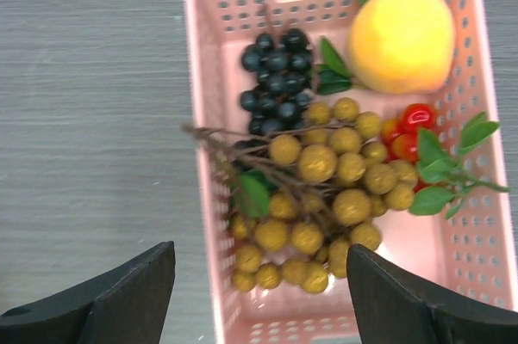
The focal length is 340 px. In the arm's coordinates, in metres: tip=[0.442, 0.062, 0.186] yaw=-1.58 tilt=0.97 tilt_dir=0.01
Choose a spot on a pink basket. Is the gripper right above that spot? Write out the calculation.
Pink basket: at (267, 330)
Where the gripper would land: (266, 247)
Offset right in the image ≈ 0.001 m
Offset up in the image ≈ -0.069 m
Image right, in the arm's axes = (cos(yaw), sin(yaw)) = (cos(-1.58), sin(-1.58)) = (-0.009, -1.000)
Image up, in the arm's axes = (-sin(yaw), cos(yaw)) = (1.000, -0.009)
Move = offset right * image right + offset up * image up = 0.001 * (-0.009, -1.000) + (-0.069) * (1.000, -0.009) = (-0.069, 0.000) m
Goal = tip + move = (0.442, 0.062) + (-0.069, 0.000) = (0.373, 0.062) m
Distance to move = sqrt((-0.069)^2 + 0.000^2) = 0.069 m
Lined up (within 0.02 m)? 0.069 >= 0.02, so no
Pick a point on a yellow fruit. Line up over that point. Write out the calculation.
Yellow fruit: at (400, 39)
Where the gripper would land: (266, 247)
Offset right in the image ≈ 0.097 m
Offset up in the image ≈ 0.149 m
Image right, in the arm's axes = (cos(yaw), sin(yaw)) = (cos(-1.58), sin(-1.58)) = (-0.009, -1.000)
Image up, in the arm's axes = (-sin(yaw), cos(yaw)) = (1.000, -0.009)
Move = offset right * image right + offset up * image up = 0.097 * (-0.009, -1.000) + 0.149 * (1.000, -0.009) = (0.148, -0.098) m
Goal = tip + move = (0.442, 0.062) + (0.148, -0.098) = (0.590, -0.036) m
Distance to move = sqrt(0.148^2 + (-0.098)^2) = 0.178 m
Lined up before moving (within 0.02 m)? 0.178 >= 0.02, so no
